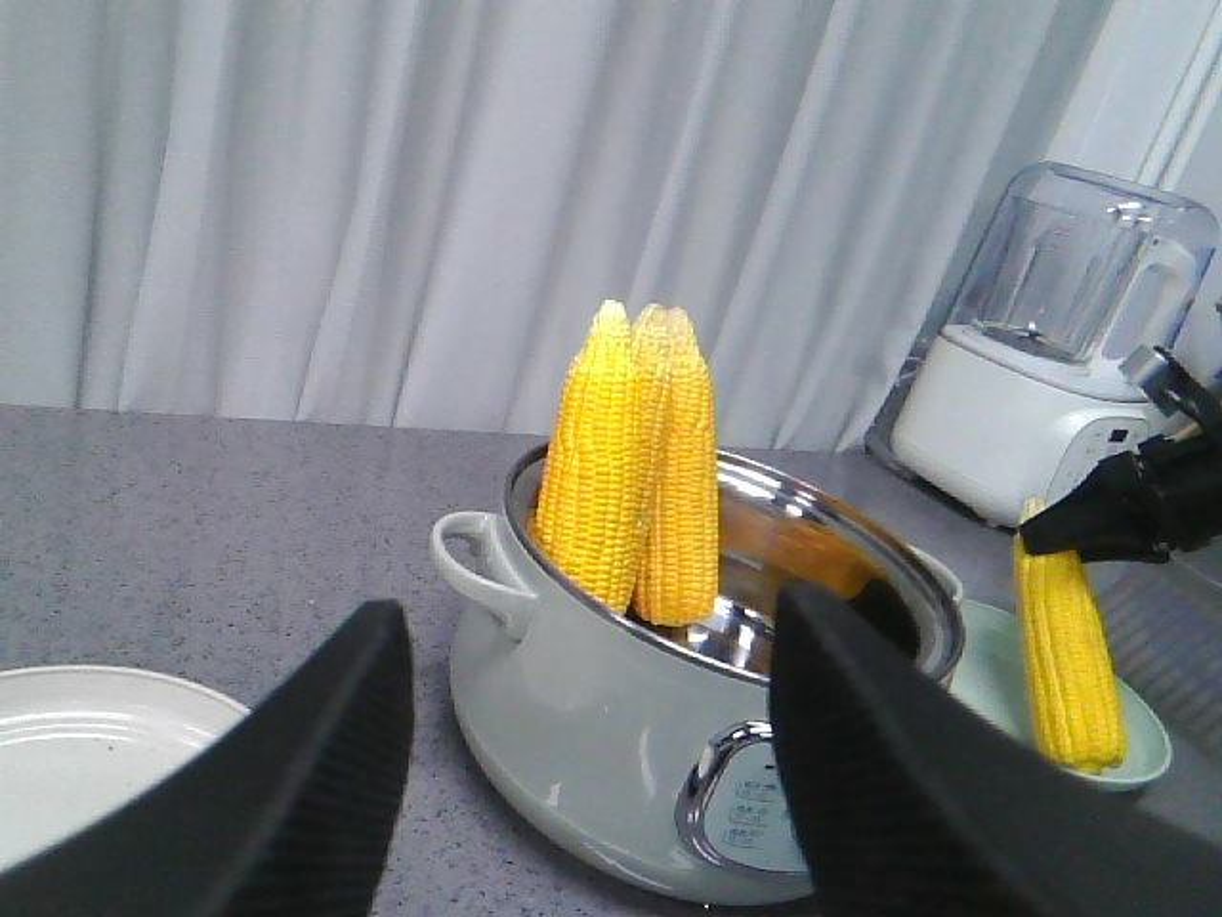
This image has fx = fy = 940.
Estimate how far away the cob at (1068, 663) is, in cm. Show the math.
True size: about 13.5 cm
Opposite edges: (1050, 555), (1086, 770)
Size in pixels = sqrt((1086 - 1050)^2 + (770 - 555)^2) = 218 px
Depth = focal length * true size / size in pixels = 940 * 13.5 / 218 = 58.2 cm
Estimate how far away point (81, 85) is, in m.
0.617
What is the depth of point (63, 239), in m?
0.651
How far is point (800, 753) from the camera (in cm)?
10.7
